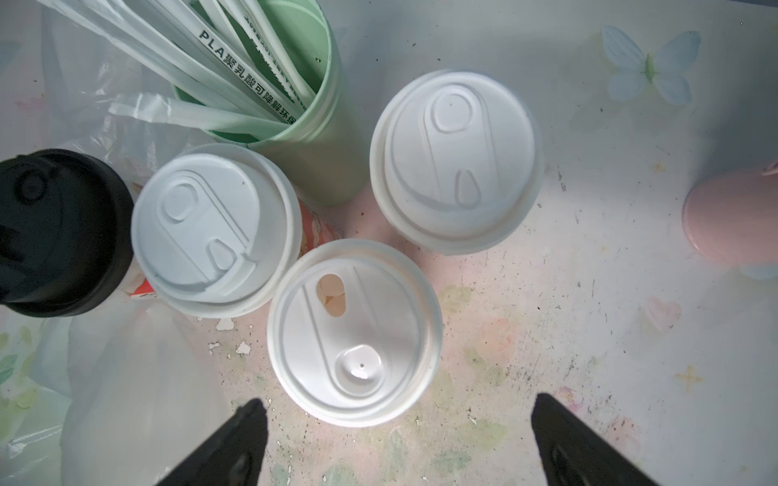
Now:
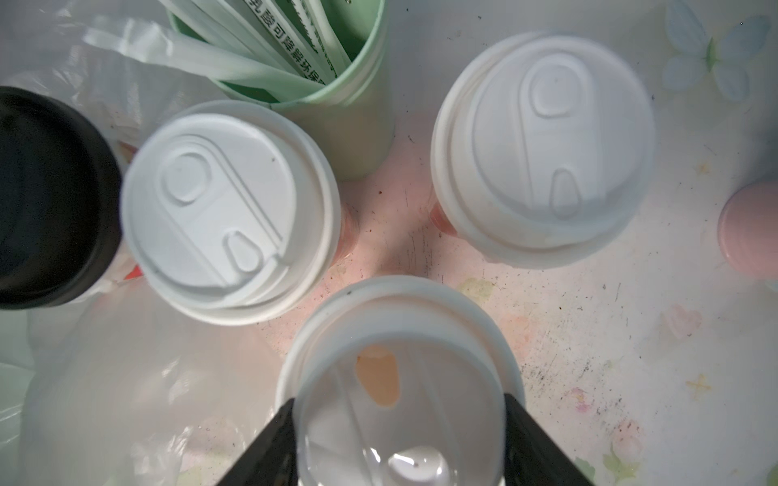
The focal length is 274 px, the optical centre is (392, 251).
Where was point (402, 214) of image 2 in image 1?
[383, 231]
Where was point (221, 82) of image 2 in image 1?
[211, 131]
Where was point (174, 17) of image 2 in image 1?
[177, 89]
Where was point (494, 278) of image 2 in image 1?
[472, 284]
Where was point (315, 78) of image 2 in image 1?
[292, 121]
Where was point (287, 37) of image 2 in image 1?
[266, 92]
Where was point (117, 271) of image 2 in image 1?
[129, 285]
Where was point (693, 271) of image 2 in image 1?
[665, 263]
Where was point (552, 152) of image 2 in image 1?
[453, 158]
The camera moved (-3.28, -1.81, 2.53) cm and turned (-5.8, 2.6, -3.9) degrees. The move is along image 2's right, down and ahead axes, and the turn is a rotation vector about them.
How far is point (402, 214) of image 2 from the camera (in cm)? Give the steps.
Match in image 1: (383, 231)
Lens distortion: small
With the camera's turn undone = (383, 231) rotated by (5.8, -2.6, 3.9) degrees = (373, 202)
Disparity in x = 373 - 402 = -29 px
Pixels from centre = 373 - 392 = -19 px
Depth = (focal length * move right - pixels from centre * move ahead) / disparity = (274 * (-3.28) - (-19) * 2.53) / (-29) = (-898.72 - (-48.07)) / (-29) = -850.65 / (-29) = 29.3 cm
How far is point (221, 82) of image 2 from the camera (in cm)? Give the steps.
Match in image 1: (211, 131)
Lens distortion: small, but non-square pixels can throw off triangulation
Estimated depth: about 13.1 cm
